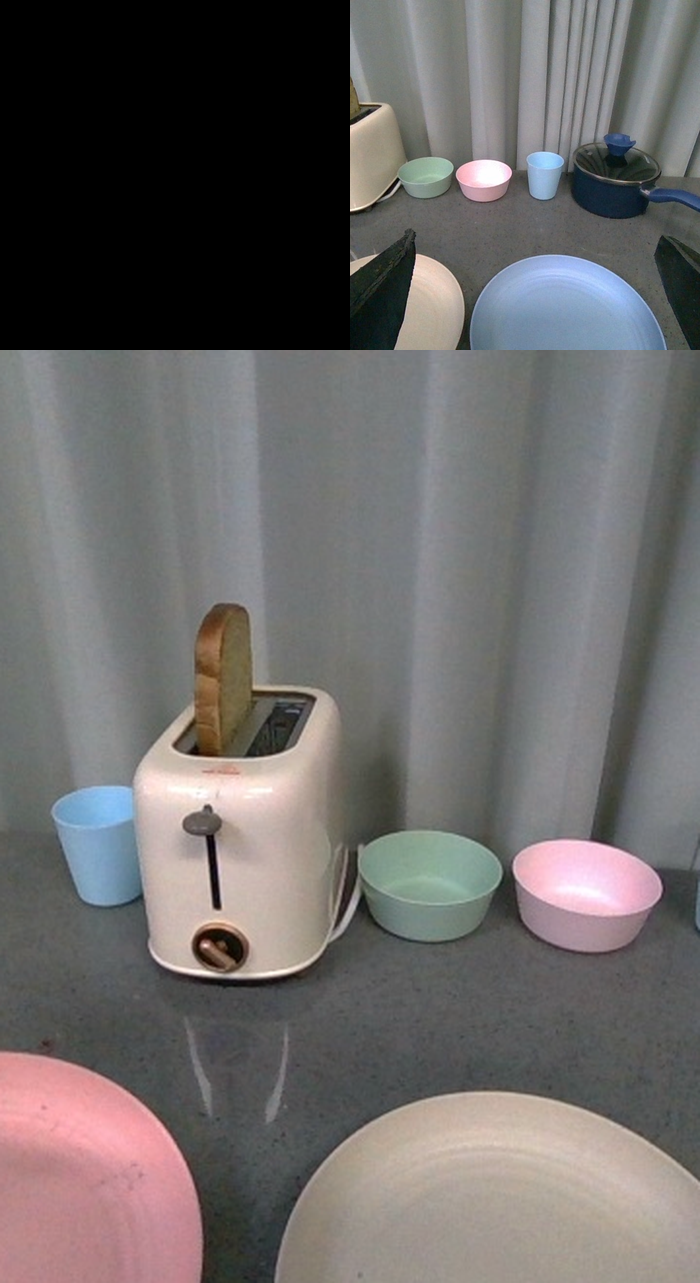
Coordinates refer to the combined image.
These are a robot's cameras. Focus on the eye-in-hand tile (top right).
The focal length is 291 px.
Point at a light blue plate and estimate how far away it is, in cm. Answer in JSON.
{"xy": [567, 307], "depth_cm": 38.7}
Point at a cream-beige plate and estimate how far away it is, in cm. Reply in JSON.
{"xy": [433, 299], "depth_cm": 38.9}
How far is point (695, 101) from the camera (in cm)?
61.2
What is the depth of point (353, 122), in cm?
55.1
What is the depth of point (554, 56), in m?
0.569
